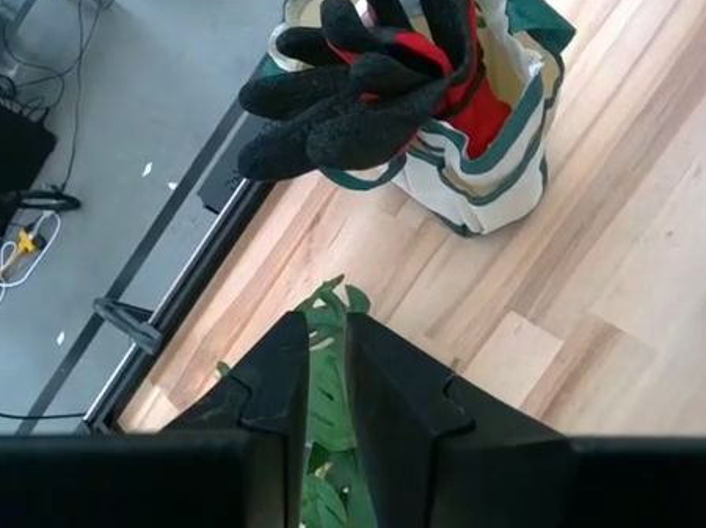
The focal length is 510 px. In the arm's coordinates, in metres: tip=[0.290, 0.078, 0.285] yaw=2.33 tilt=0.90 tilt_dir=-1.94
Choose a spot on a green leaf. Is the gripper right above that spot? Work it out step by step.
Green leaf: pixel (328, 300)
Spot straight below the gripper: (502, 439)
Error right in the image ≈ -0.087 m
Error up in the image ≈ 0.088 m
Image right, in the arm's axes = (cos(yaw), sin(yaw)) = (cos(2.33), sin(2.33)) = (-0.688, 0.725)
Image up, in the arm's axes = (-sin(yaw), cos(yaw)) = (-0.725, -0.688)
Move = error right × image right + error up × image up = -0.087 × (-0.688, 0.725) + 0.088 × (-0.725, -0.688) = (-0.004, -0.124) m
Target = tip + move = (0.290, 0.078) + (-0.004, -0.124) = (0.286, -0.046) m
Distance to move = √((-0.004)² + (-0.124)²) = 0.124 m
Lined up (within 0.02 m)? 0.124 ≥ 0.02, so no
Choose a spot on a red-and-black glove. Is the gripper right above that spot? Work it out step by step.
Red-and-black glove: pixel (356, 72)
Spot straight below the gripper: (502, 439)
Error right in the image ≈ -0.021 m
Error up in the image ≈ 0.172 m
Image right, in the arm's axes = (cos(yaw), sin(yaw)) = (cos(2.33), sin(2.33)) = (-0.688, 0.725)
Image up, in the arm's axes = (-sin(yaw), cos(yaw)) = (-0.725, -0.688)
Move = error right × image right + error up × image up = -0.021 × (-0.688, 0.725) + 0.172 × (-0.725, -0.688) = (-0.110, -0.134) m
Target = tip + move = (0.290, 0.078) + (-0.110, -0.134) = (0.180, -0.056) m
Distance to move = √((-0.110)² + (-0.134)²) = 0.173 m
Lined up (within 0.02 m)? 0.173 ≥ 0.02, so no
